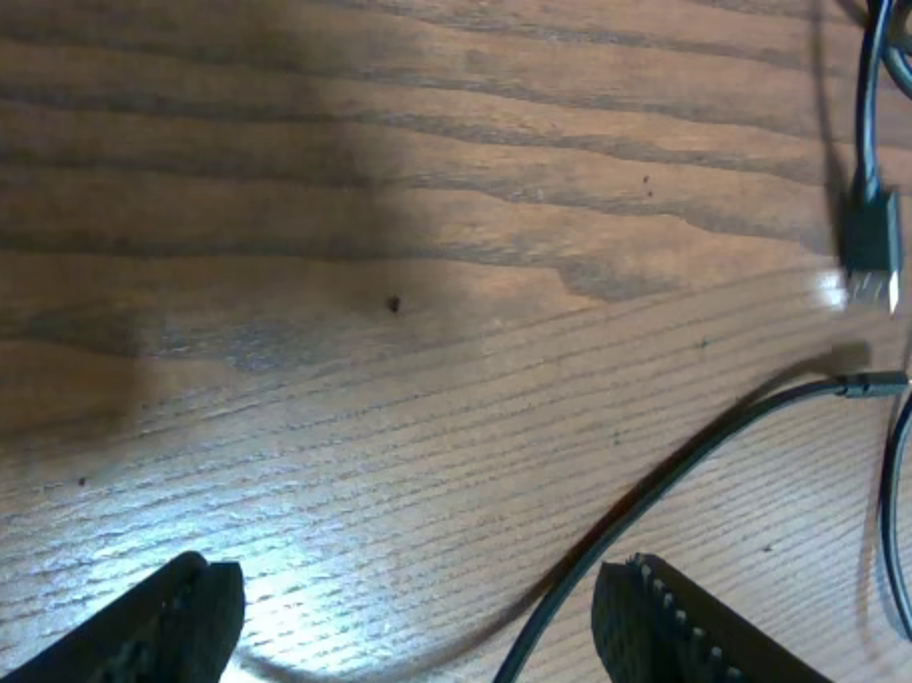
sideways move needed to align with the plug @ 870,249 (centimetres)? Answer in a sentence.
The left-right offset of the plug @ 870,249 with respect to the end effector is 14.6 centimetres to the right.

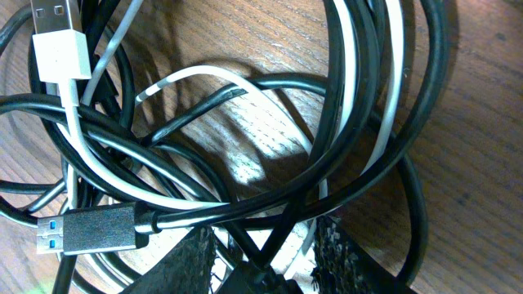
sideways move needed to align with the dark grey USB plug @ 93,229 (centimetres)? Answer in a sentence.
The left-right offset of the dark grey USB plug @ 93,229 with respect to the end effector is 5.6 centimetres to the left.

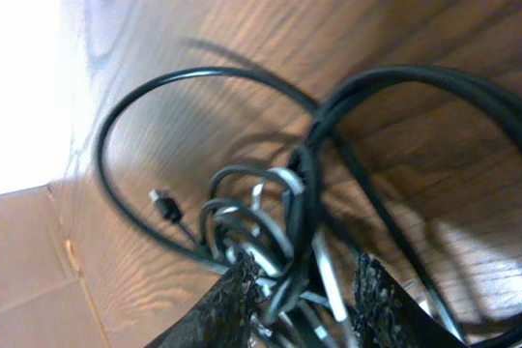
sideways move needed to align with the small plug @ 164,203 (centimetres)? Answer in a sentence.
The left-right offset of the small plug @ 164,203 with respect to the end effector is 8.9 centimetres to the left.

